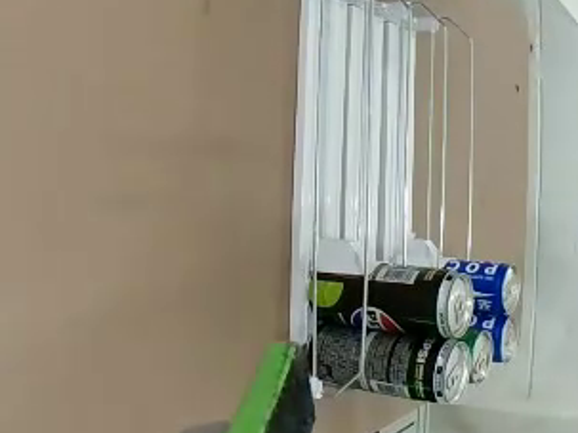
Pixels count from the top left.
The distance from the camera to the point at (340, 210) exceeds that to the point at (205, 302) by 13cm.
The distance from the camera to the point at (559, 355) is 198cm.
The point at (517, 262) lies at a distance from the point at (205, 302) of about 75cm.
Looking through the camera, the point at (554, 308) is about 200cm away.
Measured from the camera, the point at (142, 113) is 47cm away.
